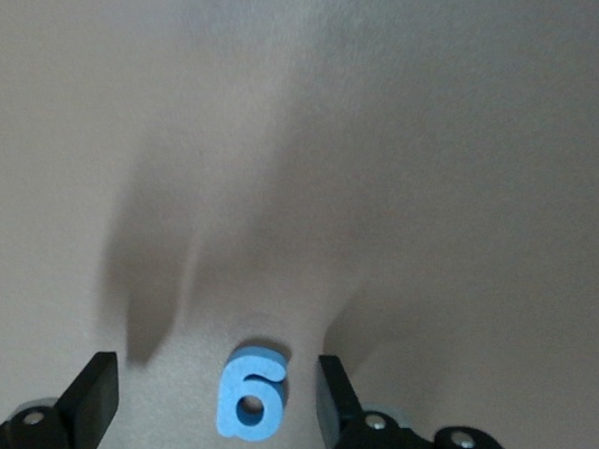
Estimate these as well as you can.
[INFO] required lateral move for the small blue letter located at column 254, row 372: right
